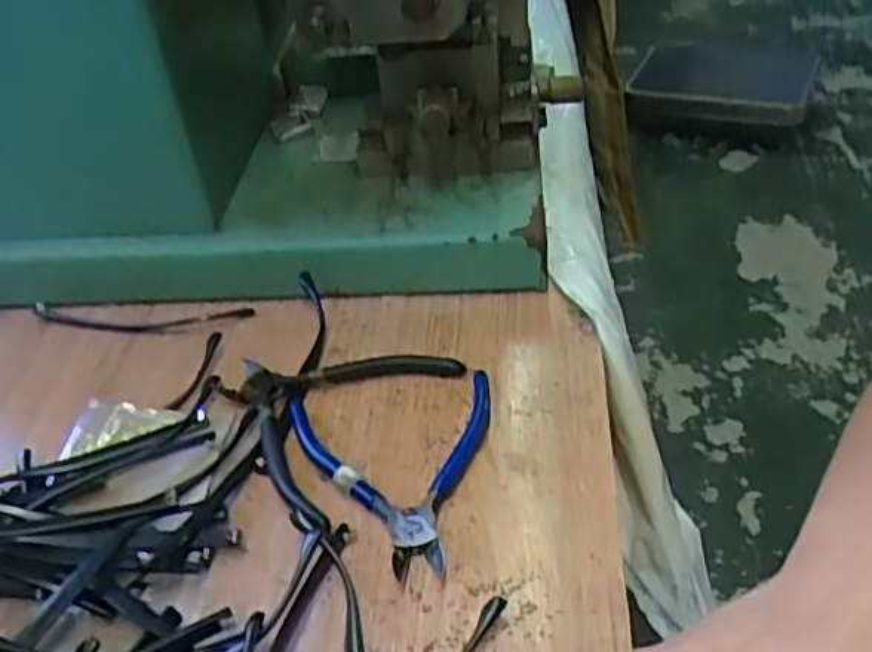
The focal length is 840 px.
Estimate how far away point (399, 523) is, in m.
0.399
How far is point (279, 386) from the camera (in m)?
0.421
